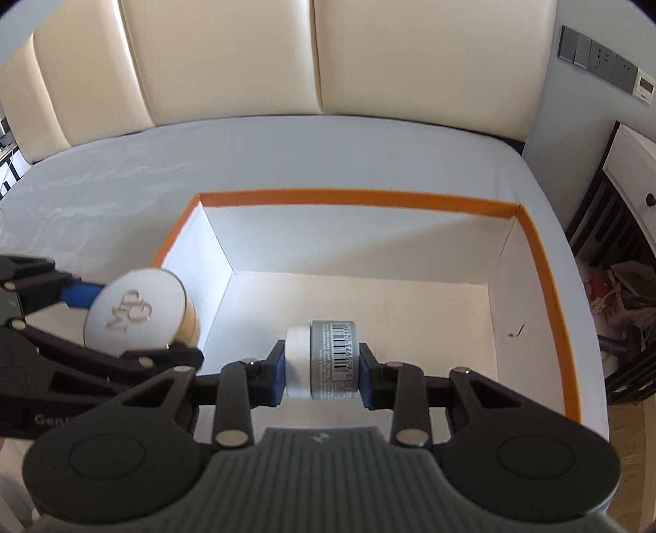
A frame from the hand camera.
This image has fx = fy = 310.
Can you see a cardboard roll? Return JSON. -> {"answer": false}
In this image, which is closer: point [445, 37] or point [136, 154]? Return JSON. -> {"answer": "point [445, 37]"}
Determine the distance from point [178, 134] to the small grey jar seen at [321, 361]. Give it in mm. Return JSON. -> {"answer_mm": 725}
Find the cream headboard and give the pixel. Return JSON. -> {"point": [328, 62]}
